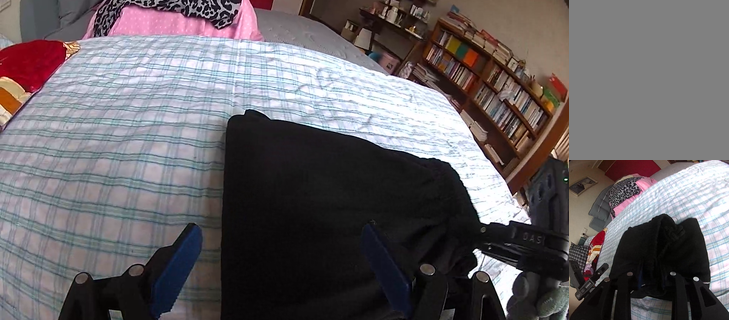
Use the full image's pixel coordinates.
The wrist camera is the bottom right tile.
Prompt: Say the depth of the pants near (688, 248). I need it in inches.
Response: About 5 in.

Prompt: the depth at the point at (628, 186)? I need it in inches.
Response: About 29 in.

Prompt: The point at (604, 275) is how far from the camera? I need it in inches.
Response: About 15 in.

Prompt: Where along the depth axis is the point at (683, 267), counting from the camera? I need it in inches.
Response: About 5 in.

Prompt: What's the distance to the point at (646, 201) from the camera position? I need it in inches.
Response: About 16 in.

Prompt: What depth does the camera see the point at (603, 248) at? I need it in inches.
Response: About 23 in.

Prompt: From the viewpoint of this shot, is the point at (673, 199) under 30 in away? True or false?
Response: True.

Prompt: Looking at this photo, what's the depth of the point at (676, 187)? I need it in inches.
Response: About 12 in.

